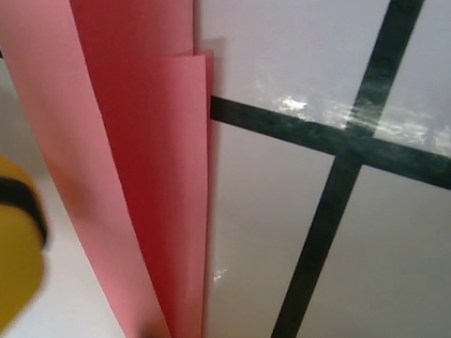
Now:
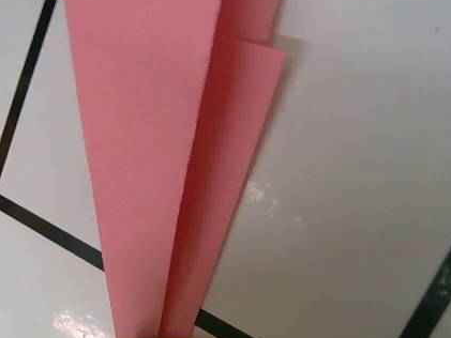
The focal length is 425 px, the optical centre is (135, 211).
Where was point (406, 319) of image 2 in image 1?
[386, 1]
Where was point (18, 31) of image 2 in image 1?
out of view
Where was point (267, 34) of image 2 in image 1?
moved
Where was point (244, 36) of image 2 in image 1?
moved
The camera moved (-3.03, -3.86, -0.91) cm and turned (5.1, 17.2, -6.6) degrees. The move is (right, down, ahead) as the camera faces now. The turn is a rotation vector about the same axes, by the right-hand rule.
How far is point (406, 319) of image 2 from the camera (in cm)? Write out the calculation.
In image 1: (386, 1)
Lens distortion: small
Without the rotation = (386, 1) rotated by (-5.1, -17.2, 6.6) degrees = (247, 86)
Parallax in y = 86 - 319 = -233 px
Pixels from centre = 86 - 211 = -125 px
Depth = (focal length * move down - pixels from centre * move ahead) / parallax = (425 * (-3.86) - (-125) * (-0.91)) / (-233) = (-1640.5 - 113.75) / (-233) = -1754.25 / (-233) = 7.5 cm
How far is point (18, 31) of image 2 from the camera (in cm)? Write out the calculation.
In image 1: out of view, so can't triangulate
Estimated depth ≈ 10.8 cm
